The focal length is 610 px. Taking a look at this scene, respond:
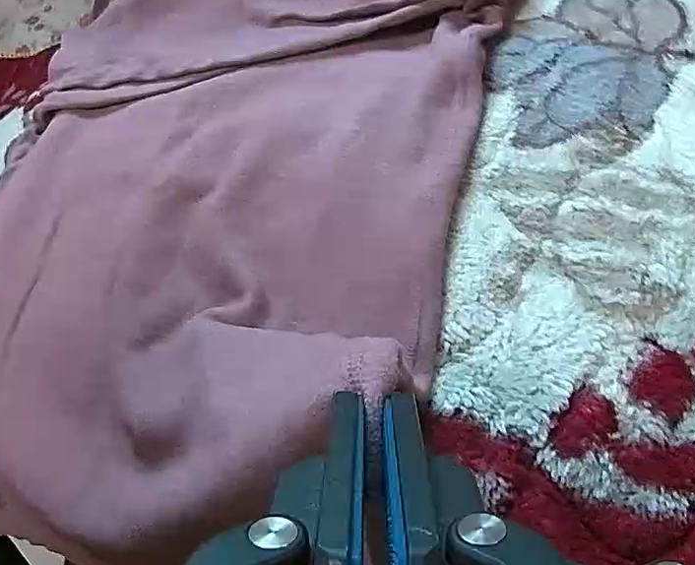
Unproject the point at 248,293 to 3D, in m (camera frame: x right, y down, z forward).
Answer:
(-0.041, 0.005, 0.252)

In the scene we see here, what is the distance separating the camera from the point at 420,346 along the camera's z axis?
0.212 meters

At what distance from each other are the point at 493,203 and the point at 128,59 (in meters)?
0.325

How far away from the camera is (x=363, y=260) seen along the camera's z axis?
23.8 centimetres

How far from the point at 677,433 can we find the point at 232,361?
158mm

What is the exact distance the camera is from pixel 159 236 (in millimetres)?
292

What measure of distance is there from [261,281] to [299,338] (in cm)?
4.7

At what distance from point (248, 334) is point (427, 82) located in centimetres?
14.1

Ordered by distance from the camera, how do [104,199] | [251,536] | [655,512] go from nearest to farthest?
[251,536] < [655,512] < [104,199]

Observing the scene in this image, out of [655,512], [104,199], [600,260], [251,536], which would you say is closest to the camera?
[251,536]

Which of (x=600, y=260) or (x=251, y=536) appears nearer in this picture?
(x=251, y=536)

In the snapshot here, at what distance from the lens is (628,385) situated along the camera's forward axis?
174mm

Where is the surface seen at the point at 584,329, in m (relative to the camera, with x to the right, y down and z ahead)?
(0.077, 0.016, 0.187)

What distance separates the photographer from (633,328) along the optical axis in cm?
18.1

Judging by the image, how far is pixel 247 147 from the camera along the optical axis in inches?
11.80

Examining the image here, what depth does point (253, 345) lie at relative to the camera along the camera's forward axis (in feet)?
0.735

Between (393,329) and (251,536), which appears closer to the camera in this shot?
(251,536)

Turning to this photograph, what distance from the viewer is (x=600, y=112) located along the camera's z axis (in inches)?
9.12

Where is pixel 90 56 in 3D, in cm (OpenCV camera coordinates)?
(-21.3, -18.4, 44.4)

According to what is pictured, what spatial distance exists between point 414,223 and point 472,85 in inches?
3.02

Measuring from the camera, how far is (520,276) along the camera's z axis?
212 mm

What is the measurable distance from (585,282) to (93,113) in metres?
0.356
